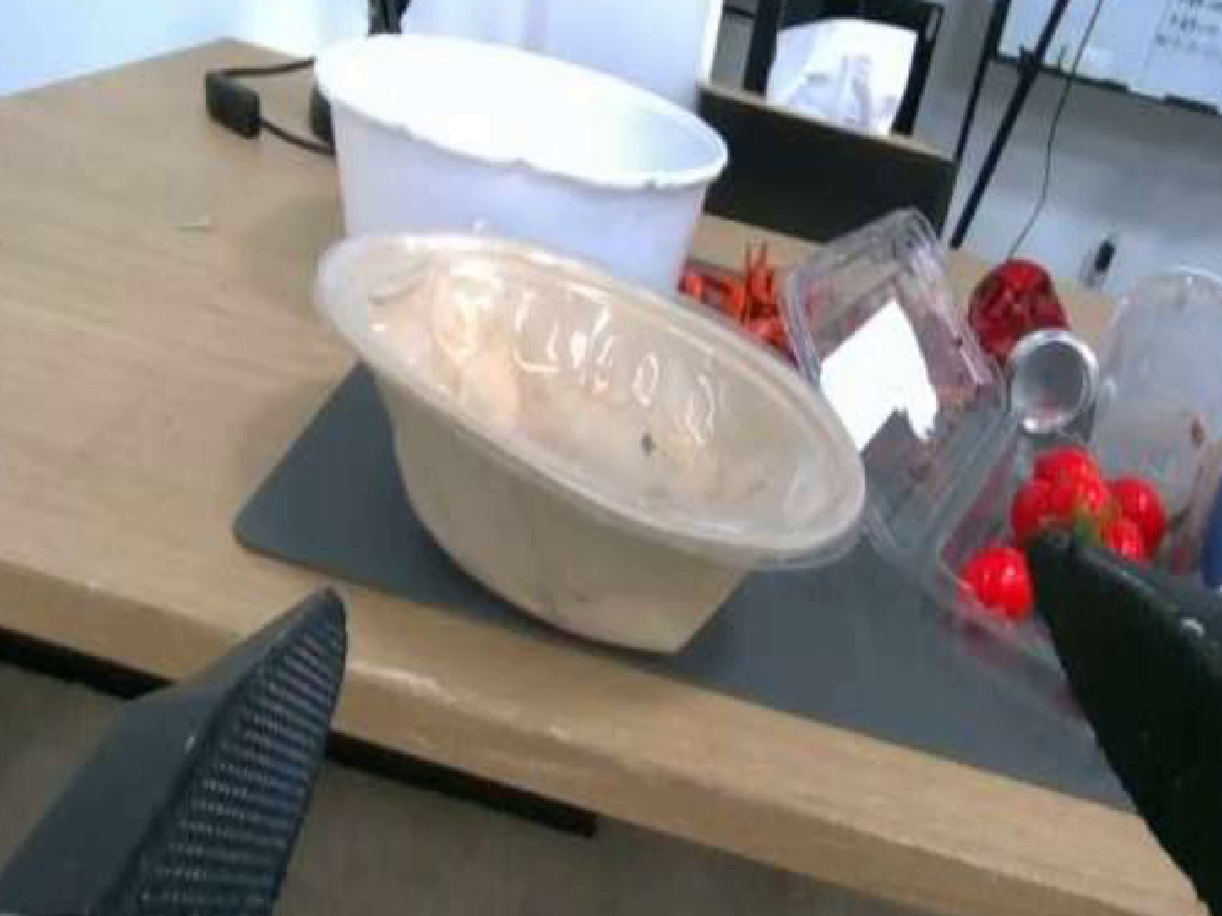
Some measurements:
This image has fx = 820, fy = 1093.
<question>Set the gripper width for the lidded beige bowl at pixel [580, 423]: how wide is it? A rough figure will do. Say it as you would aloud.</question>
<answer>sixteen centimetres</answer>
